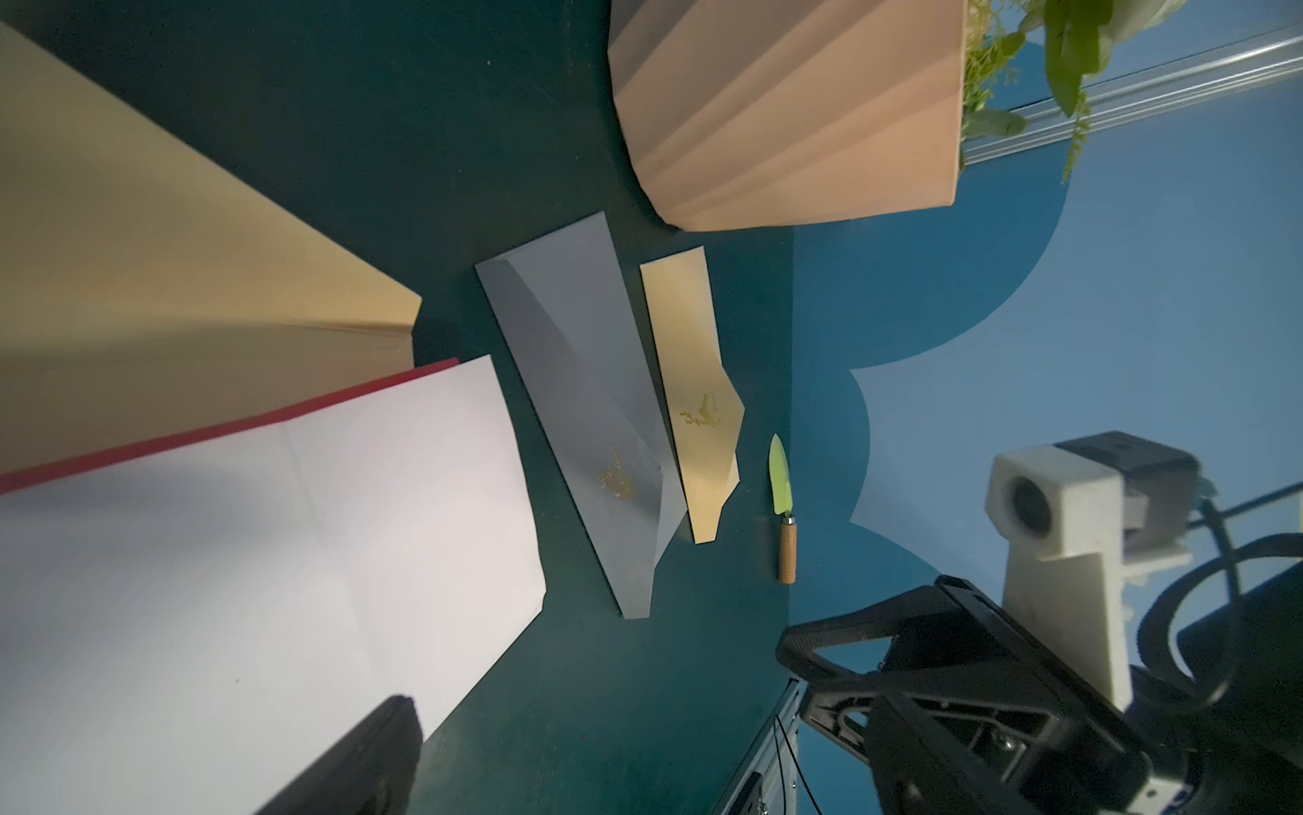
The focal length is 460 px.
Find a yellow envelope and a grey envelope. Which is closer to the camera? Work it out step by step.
Yellow envelope: at (703, 400), depth ~ 34.4 cm
Grey envelope: at (554, 286), depth ~ 23.9 cm
Comparison: 23.9 < 34.4
Closer: grey envelope
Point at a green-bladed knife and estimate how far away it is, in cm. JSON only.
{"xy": [780, 479], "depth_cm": 58.0}
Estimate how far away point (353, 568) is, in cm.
16.0
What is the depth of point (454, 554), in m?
0.20
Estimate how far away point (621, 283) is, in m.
0.29
